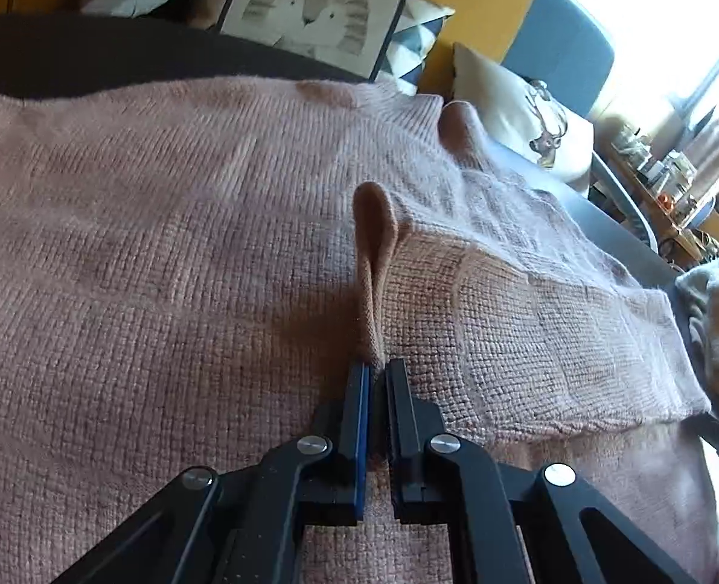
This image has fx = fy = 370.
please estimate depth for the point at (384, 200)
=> The point at (384, 200) sits about 14.3 cm away.
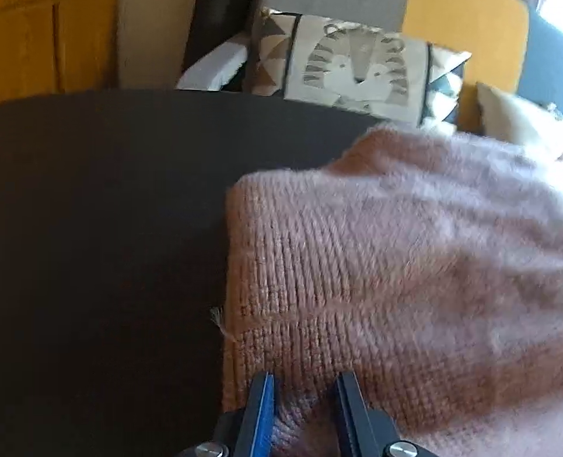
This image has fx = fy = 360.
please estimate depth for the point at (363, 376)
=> The point at (363, 376) sits about 11.1 cm away.
